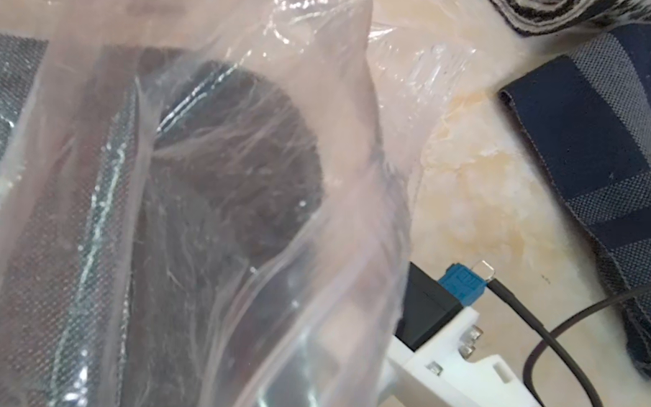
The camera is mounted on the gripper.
viewer distance to the point at (608, 136) (centimetres) = 40.6
the point at (522, 124) depth (from camera) (centimetres) = 41.5
depth at the point at (4, 121) (centimetres) = 13.8
spatial distance the point at (4, 121) to the point at (473, 180) (centimetres) = 31.5
the point at (483, 180) distance from viewpoint (centimetres) = 38.6
